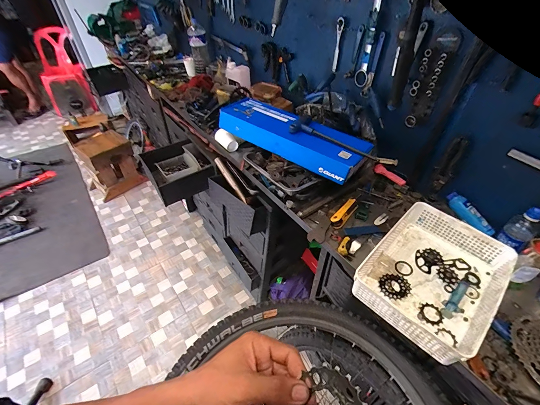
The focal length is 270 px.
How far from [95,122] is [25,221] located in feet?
3.168

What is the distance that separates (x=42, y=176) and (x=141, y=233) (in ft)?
3.332

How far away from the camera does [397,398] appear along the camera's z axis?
0.661 meters

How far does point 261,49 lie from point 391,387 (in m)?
1.292

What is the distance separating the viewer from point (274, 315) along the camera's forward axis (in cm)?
77.3

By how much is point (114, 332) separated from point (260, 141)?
4.069ft

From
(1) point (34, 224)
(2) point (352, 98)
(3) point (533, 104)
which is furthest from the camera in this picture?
(1) point (34, 224)

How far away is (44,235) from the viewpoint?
1.804 metres

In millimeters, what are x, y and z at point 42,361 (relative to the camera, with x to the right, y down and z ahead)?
(-1063, 741, 1274)

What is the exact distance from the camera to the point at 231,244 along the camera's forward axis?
149.6 cm

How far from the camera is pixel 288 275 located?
4.549 ft

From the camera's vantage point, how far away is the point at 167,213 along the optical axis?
198.6 cm

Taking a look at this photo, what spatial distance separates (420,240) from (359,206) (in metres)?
0.195

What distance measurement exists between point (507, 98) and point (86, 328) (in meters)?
1.902

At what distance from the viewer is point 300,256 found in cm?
143.5

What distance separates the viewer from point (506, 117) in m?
0.651

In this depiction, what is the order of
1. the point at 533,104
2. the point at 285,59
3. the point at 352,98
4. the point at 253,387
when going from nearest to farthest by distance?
the point at 253,387
the point at 533,104
the point at 352,98
the point at 285,59

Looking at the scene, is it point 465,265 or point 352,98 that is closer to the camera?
point 465,265

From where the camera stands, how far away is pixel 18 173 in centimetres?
216.8

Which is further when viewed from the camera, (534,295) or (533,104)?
(534,295)

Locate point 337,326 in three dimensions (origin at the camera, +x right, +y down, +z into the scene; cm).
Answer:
(18.4, 33.6, 74.1)

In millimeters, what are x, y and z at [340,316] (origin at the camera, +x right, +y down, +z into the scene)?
(192, 313, 747)

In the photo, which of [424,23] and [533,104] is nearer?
[533,104]
